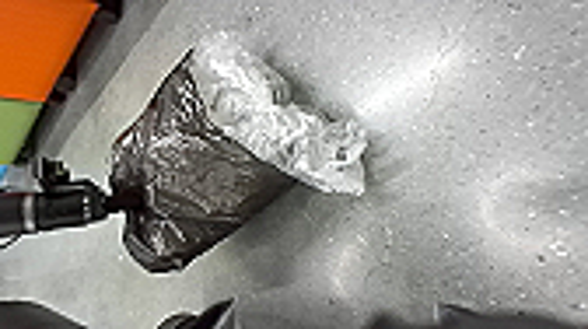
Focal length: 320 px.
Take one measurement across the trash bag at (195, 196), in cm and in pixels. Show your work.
True size ≈ 22.7 cm
Edge pixels: (137, 124), (227, 236)
Size in the image = √((227 − 137)² + (236 − 124)²) = 144 px
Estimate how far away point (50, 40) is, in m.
0.993
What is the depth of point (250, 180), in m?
0.453
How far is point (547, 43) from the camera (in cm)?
35.2
